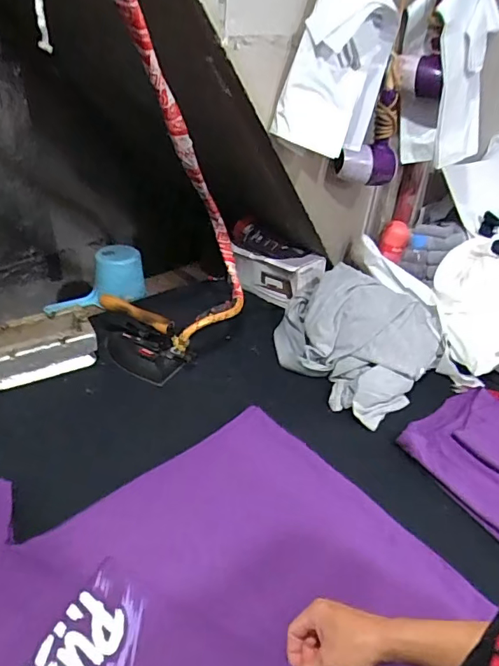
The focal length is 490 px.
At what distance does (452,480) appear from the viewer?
83.3 cm

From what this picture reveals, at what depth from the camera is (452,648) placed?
500 mm

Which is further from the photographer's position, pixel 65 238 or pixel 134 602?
pixel 65 238

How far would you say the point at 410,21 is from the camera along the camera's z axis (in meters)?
0.935

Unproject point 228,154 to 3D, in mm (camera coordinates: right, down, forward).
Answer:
(-47, -391, 1082)

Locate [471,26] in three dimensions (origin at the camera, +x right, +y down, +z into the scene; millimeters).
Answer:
(411, -566, 913)

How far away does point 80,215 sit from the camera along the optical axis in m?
1.501

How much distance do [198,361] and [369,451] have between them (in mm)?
401

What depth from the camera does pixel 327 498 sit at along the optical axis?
2.623 feet

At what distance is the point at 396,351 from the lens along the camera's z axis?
976mm

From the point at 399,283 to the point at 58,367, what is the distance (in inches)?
30.02

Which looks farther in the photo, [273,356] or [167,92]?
[273,356]

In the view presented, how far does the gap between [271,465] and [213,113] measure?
2.158 feet

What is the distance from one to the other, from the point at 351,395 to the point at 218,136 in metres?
0.597

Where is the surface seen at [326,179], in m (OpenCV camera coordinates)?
(0.152, -0.301, 0.969)

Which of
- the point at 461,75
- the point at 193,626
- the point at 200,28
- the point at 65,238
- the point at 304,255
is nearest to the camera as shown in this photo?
the point at 193,626

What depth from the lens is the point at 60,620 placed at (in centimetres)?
60.0

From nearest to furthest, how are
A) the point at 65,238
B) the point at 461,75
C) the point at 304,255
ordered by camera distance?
the point at 461,75, the point at 304,255, the point at 65,238

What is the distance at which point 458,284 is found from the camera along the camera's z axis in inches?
43.87

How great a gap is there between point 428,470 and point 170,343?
54.3 centimetres

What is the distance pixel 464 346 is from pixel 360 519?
0.450 m

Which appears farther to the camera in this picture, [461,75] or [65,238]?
[65,238]

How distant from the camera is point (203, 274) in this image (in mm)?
1427
